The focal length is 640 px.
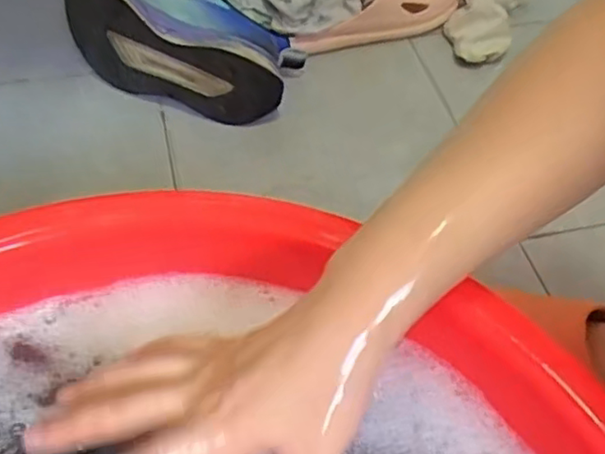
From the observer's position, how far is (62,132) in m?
0.628

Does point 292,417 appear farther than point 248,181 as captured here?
No

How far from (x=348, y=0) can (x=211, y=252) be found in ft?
1.431

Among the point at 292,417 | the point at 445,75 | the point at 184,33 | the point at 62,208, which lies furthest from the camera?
the point at 445,75

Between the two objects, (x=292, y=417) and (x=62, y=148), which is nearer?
(x=292, y=417)

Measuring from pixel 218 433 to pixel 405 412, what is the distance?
4.92 inches

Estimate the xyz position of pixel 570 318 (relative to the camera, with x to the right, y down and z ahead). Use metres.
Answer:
(0.202, 0.069, 0.492)

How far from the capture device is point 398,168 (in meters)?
0.651

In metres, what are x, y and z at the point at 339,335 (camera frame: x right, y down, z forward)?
(0.017, 0.049, 0.293)

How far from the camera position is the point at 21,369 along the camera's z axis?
1.207 feet

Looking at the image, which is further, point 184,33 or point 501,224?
point 184,33

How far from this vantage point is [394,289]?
0.294 metres

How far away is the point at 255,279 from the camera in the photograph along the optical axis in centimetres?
40.1

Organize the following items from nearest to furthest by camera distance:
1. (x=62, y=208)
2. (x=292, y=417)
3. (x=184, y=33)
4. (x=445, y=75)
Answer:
(x=292, y=417) → (x=62, y=208) → (x=184, y=33) → (x=445, y=75)

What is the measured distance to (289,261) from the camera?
39.5cm

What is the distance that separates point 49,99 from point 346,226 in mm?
409

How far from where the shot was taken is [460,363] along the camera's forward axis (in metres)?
0.371

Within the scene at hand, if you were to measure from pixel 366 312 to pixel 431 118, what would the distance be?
431mm

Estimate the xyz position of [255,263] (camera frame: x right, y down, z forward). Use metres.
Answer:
(-0.029, 0.023, 0.397)

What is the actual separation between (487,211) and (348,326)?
0.272 ft

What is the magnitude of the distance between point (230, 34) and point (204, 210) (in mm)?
291

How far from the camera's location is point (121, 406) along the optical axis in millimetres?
304

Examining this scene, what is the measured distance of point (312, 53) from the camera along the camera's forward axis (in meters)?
0.717
